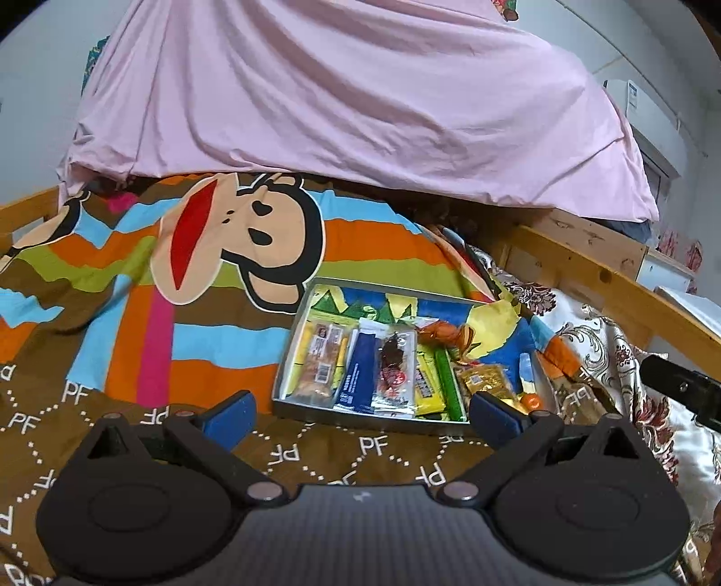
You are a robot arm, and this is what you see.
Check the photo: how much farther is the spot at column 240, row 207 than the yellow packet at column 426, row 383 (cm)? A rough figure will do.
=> 14
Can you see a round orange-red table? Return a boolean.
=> false
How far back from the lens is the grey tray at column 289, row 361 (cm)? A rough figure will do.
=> 40
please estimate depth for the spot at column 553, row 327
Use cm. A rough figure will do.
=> 49
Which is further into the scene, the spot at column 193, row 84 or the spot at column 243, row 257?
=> spot at column 193, row 84
